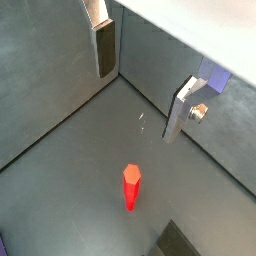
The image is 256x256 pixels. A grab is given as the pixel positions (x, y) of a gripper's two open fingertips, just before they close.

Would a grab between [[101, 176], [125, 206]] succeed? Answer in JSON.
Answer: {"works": false, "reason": "slips"}

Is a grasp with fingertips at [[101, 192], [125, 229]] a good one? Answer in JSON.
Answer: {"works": false, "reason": "misses"}

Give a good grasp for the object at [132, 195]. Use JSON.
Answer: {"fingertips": [[116, 184], [146, 189]]}

